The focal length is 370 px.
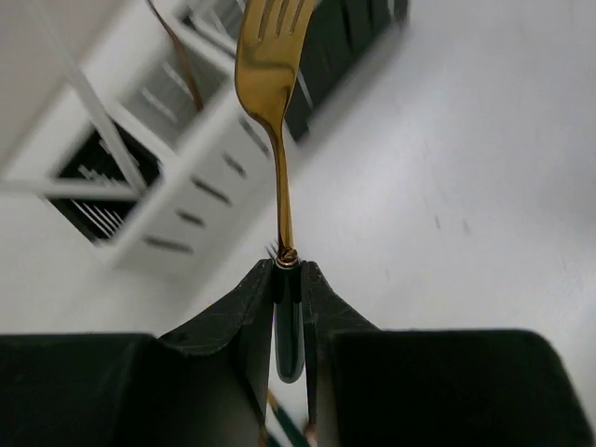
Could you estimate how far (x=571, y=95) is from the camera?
1.134 ft

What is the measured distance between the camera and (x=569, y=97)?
0.346 metres

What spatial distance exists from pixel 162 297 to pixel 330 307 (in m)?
0.353

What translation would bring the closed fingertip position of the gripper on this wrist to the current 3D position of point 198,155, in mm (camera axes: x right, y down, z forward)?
(-72, -72, 128)

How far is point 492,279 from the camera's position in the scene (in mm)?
334

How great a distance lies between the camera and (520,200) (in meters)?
0.340

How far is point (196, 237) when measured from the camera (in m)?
0.357

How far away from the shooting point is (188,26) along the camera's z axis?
296mm

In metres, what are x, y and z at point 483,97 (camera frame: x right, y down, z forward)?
(0.184, -0.132, 0.363)

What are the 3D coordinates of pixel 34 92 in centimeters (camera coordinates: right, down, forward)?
(-34.4, -17.6, 46.7)

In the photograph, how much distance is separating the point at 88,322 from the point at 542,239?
1.590ft

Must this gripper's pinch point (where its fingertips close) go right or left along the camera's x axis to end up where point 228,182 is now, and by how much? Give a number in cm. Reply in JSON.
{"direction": "left", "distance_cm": 6.1}

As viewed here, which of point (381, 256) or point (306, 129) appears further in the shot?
point (306, 129)

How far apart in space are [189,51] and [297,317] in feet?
0.873

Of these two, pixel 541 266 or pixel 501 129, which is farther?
pixel 501 129

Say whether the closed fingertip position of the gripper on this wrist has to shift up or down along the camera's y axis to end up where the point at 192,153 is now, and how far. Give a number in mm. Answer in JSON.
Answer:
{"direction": "up", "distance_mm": 73}

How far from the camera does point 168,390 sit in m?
0.042

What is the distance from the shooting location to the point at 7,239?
1.525 feet

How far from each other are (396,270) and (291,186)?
139 mm

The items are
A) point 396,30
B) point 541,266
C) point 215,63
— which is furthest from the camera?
point 396,30

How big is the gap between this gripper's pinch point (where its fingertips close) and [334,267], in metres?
0.222

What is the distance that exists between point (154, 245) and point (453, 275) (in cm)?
27.1

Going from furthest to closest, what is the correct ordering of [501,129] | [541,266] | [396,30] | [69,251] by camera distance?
1. [69,251]
2. [396,30]
3. [501,129]
4. [541,266]

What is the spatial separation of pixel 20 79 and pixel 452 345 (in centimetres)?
58.0

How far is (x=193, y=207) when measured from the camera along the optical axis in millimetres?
317

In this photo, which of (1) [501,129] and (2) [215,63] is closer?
(2) [215,63]

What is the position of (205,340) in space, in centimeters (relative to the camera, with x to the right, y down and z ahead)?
(-1.8, 2.2, 7.0)
